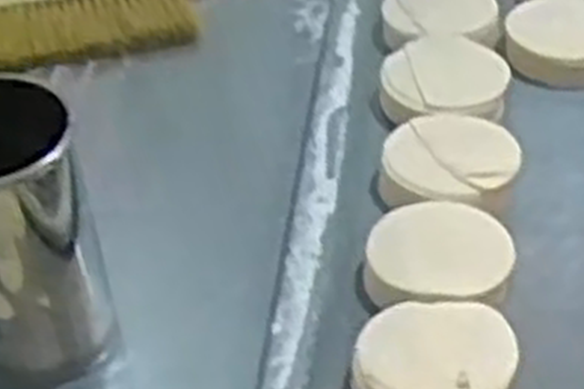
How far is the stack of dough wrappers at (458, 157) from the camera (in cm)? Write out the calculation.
Edge pixels: (380, 162), (523, 162)
Physical size ≈ 9.4 cm
Size in pixels = 523 − 380 = 143 px
Focal length ≈ 1170 px
Depth = focal length × physical size ÷ size in pixels = 1170 × 9.4 ÷ 143 = 76.9 cm
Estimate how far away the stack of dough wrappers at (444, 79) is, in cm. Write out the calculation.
Edge pixels: (378, 79), (511, 77)
Physical size ≈ 9.3 cm
Size in pixels = √((511 − 378)² + (79 − 77)²) = 133 px
Depth = focal length × physical size ÷ size in pixels = 1170 × 9.3 ÷ 133 = 81.8 cm
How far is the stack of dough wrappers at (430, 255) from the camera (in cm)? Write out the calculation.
Edge pixels: (363, 254), (516, 254)
Physical size ≈ 9.3 cm
Size in pixels = 516 − 363 = 153 px
Depth = focal length × physical size ÷ size in pixels = 1170 × 9.3 ÷ 153 = 71.1 cm
